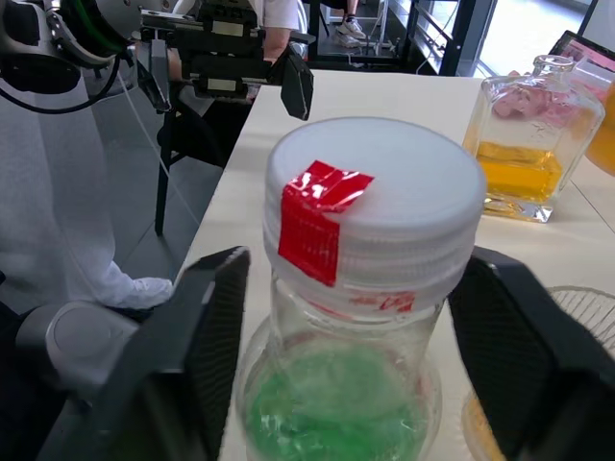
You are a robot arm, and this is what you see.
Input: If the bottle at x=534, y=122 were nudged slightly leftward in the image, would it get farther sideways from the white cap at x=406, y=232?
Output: no
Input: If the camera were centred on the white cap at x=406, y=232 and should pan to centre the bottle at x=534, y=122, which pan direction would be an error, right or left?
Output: left
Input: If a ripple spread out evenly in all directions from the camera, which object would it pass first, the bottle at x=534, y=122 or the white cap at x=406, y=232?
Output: the white cap
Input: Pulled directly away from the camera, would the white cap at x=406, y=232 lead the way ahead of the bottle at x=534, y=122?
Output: no
